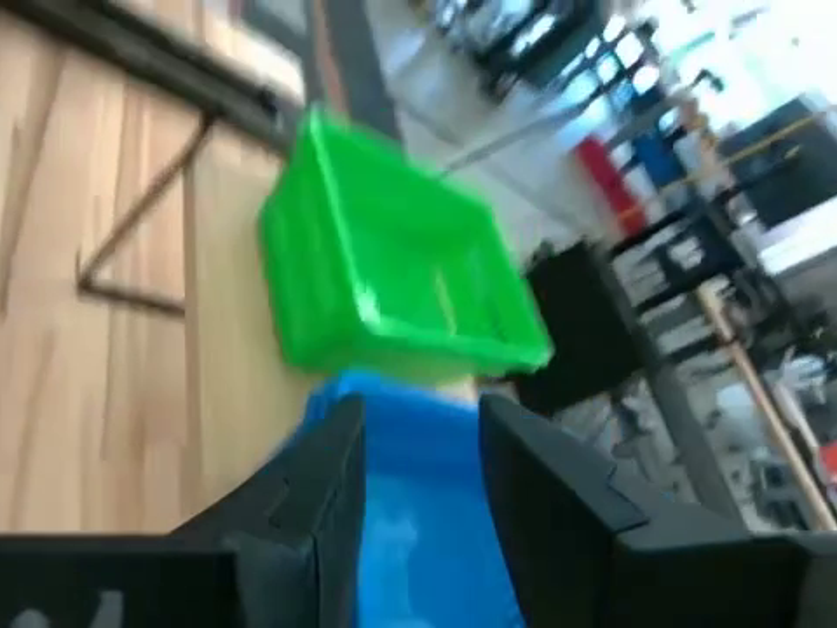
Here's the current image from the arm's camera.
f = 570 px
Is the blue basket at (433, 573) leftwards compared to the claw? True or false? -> False.
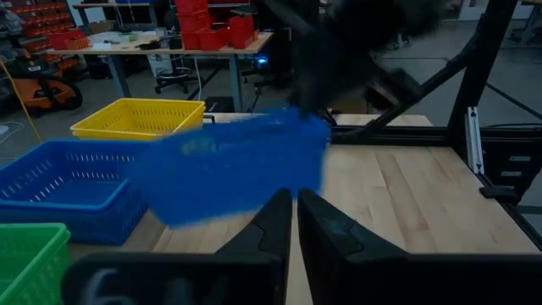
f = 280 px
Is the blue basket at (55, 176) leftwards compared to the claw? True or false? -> True.
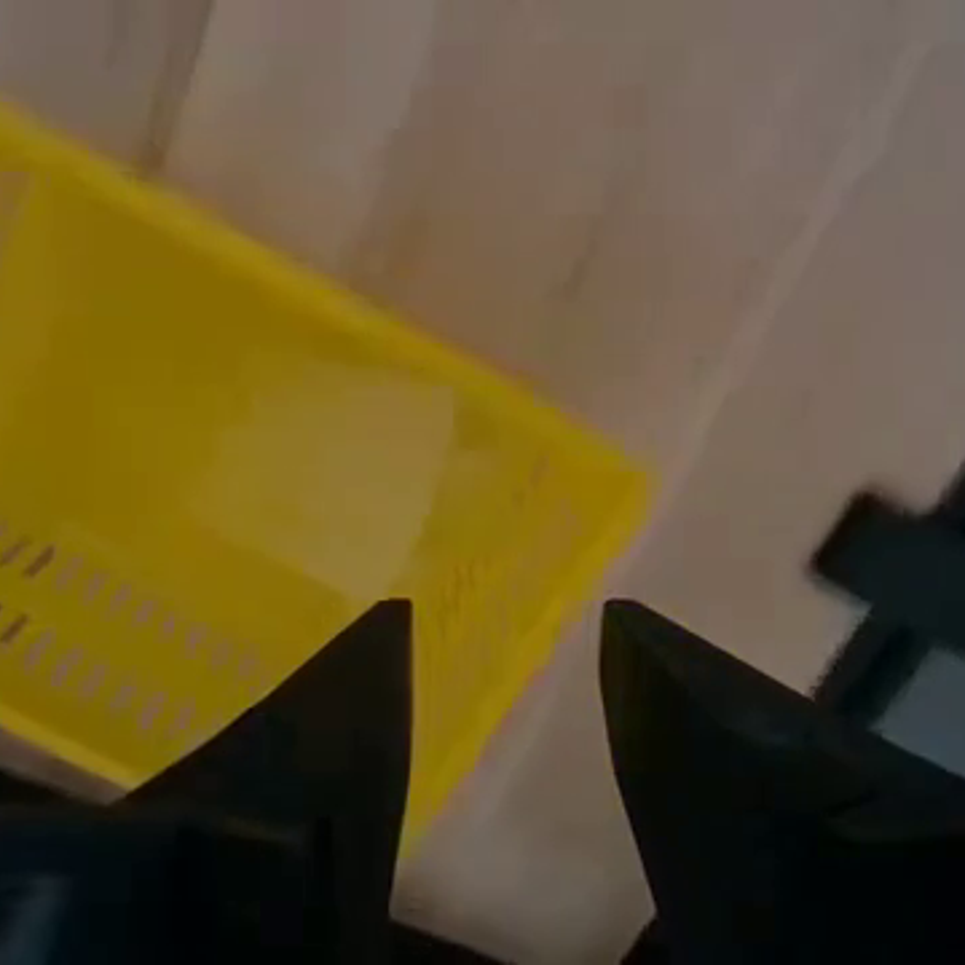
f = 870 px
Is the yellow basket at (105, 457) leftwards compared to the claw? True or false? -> True.
